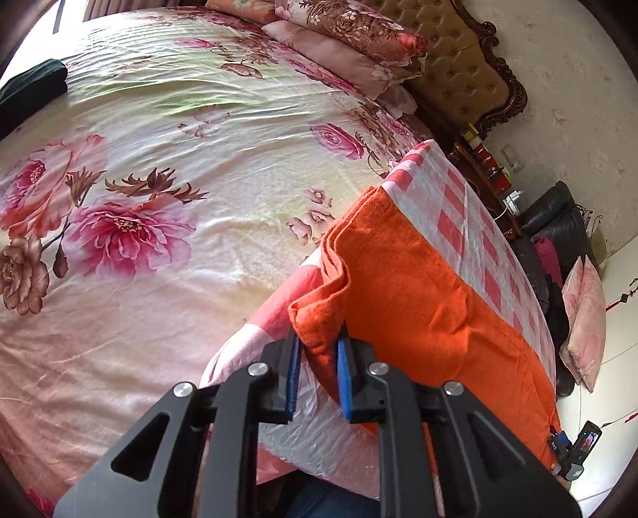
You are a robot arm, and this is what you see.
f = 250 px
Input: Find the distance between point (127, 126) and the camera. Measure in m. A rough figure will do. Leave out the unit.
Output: 0.24
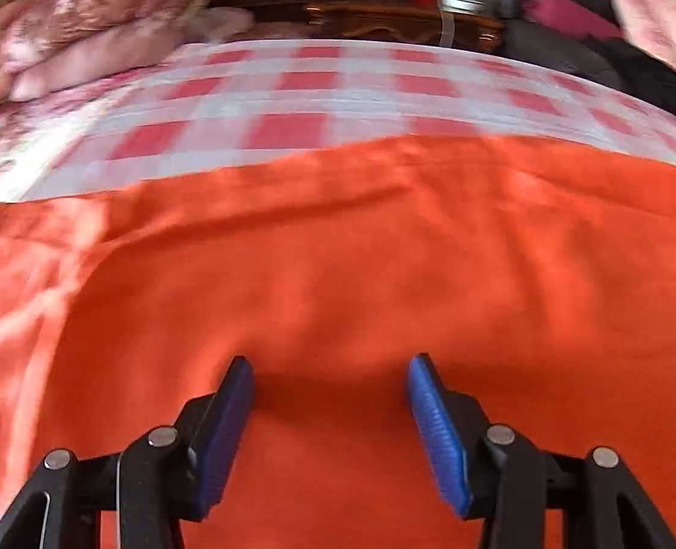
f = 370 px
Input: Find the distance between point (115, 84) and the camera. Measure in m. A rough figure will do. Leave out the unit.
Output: 0.72
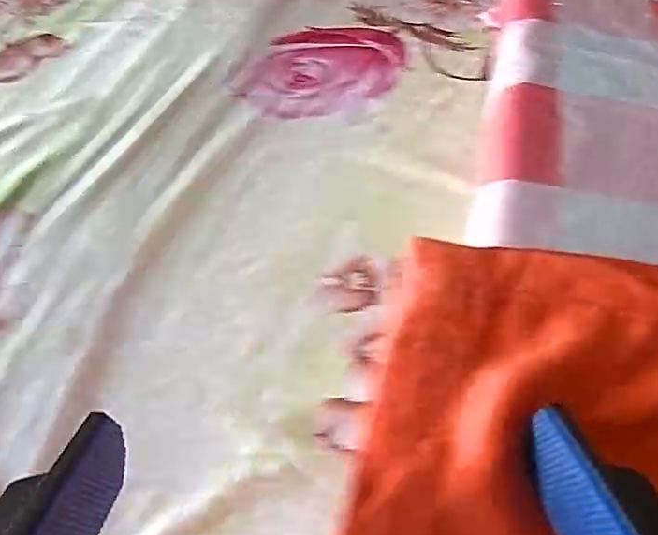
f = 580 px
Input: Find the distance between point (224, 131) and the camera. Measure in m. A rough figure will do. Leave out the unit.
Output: 0.38
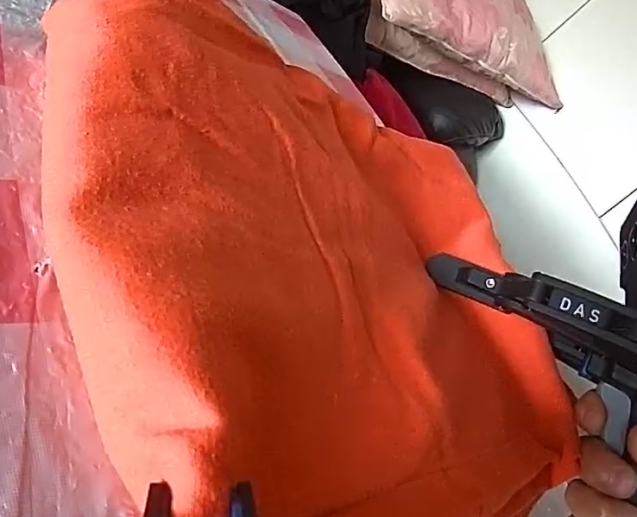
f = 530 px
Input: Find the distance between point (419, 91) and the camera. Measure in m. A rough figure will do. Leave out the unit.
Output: 1.04
